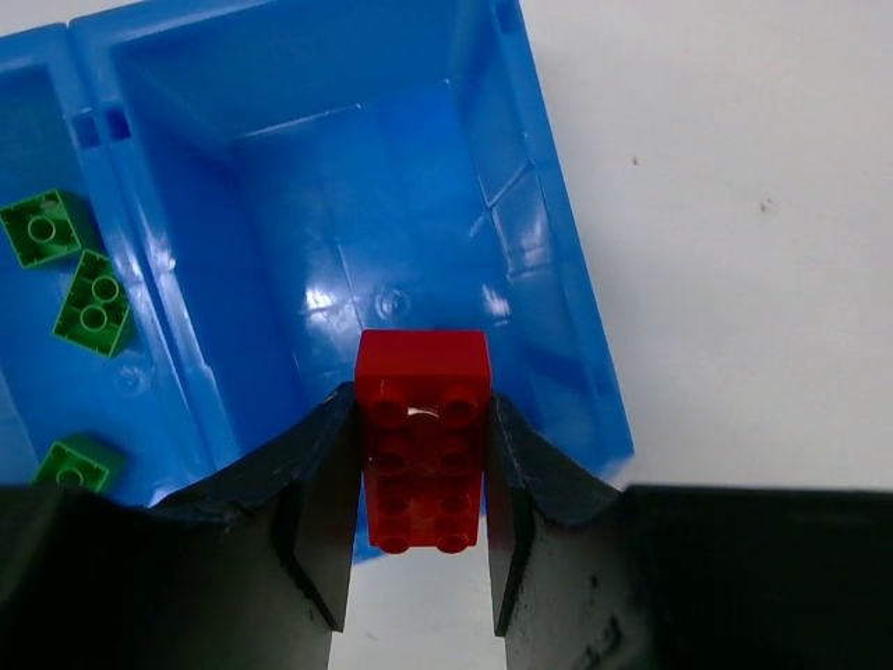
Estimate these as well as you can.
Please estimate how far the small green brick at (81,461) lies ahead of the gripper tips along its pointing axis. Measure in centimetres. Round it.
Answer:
about 5 cm
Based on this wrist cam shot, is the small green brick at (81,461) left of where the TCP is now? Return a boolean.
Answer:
true
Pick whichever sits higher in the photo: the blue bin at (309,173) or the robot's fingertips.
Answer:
the blue bin at (309,173)
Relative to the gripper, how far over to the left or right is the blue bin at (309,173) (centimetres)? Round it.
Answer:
left: 7 cm
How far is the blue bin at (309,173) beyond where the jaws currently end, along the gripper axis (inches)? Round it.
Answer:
about 7 in
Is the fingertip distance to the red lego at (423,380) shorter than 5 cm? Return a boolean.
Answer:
true
